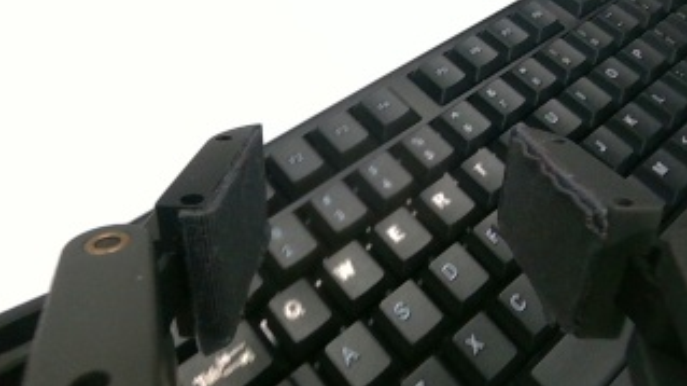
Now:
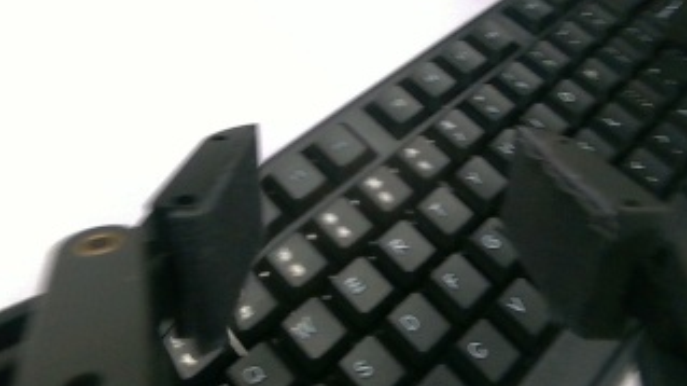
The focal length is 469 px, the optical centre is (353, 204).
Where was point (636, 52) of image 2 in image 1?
[682, 35]
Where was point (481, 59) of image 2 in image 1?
[525, 34]
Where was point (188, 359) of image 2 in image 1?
hidden
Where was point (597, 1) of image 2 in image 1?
out of view
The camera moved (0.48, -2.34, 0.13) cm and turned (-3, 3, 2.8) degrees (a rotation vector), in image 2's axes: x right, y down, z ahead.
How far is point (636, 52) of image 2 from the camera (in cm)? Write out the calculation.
In image 1: (682, 35)
Lens distortion: small
Corrected for the turn = (682, 35) rotated by (3, -3, -2.8) degrees = (644, -2)
Parallax in y = -2 - 52 = -54 px
Pixels from centre = -2 - 204 = -206 px
Depth = (focal length · move down - pixels from centre · move ahead) / parallax = (469 · (-2.34) - (-206) · 0.13) / (-54) = (-1097.46 - (-26.78)) / (-54) = -1070.68 / (-54) = 19.8 cm
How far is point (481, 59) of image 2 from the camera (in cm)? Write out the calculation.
In image 1: (525, 34)
Lens distortion: small
Corrected for the turn = (525, 34) rotated by (3, -3, -2.8) degrees = (492, 1)
Parallax in y = 1 - 59 = -58 px
Pixels from centre = 1 - 204 = -203 px
Depth = (focal length · move down - pixels from centre · move ahead) / parallax = (469 · (-2.34) - (-203) · 0.13) / (-58) = (-1097.46 - (-26.39)) / (-58) = -1071.07 / (-58) = 18.5 cm
